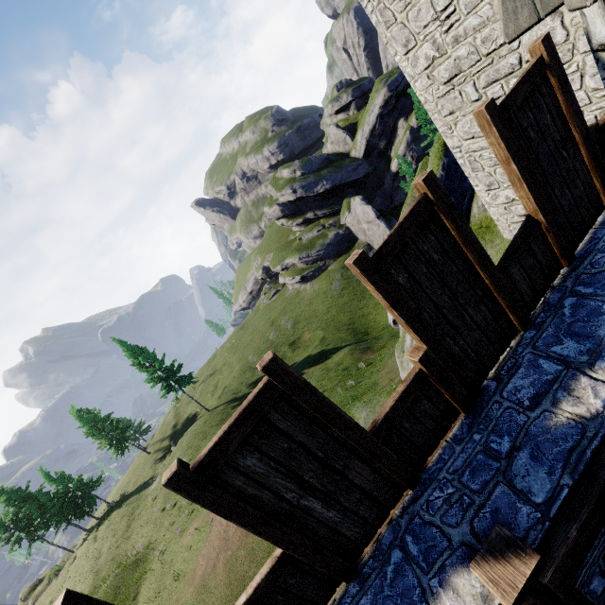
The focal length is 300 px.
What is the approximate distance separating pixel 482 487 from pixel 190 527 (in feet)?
90.7

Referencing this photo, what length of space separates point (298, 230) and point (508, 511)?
53.4 metres

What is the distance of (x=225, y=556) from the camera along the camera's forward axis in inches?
693

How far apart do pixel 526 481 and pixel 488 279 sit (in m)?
1.74

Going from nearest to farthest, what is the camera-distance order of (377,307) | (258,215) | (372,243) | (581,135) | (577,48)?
1. (581,135)
2. (577,48)
3. (377,307)
4. (372,243)
5. (258,215)

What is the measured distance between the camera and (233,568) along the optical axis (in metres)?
16.7

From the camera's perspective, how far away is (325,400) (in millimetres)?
2457

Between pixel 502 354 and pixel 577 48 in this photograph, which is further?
pixel 577 48

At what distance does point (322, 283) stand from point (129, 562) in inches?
1466

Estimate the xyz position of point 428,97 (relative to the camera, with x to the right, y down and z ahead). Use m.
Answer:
(2.79, -4.53, 6.70)

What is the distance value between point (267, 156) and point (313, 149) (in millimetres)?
11184

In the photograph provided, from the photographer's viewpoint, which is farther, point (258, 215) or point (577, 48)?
point (258, 215)

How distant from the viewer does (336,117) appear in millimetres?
51312

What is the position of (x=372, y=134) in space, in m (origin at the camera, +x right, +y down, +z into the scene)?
(9.89, -23.57, 42.50)

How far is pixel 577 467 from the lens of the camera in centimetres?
224

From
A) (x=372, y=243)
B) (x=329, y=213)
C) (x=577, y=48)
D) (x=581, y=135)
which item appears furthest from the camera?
(x=329, y=213)

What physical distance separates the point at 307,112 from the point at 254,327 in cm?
5501

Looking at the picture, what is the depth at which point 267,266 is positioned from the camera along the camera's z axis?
197 ft

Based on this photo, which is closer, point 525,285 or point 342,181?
point 525,285

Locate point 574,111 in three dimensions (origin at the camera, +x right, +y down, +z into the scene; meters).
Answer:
(2.79, -1.96, 3.10)

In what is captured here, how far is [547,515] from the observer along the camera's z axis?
2172 millimetres

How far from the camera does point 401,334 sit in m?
12.9

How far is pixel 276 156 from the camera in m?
66.3
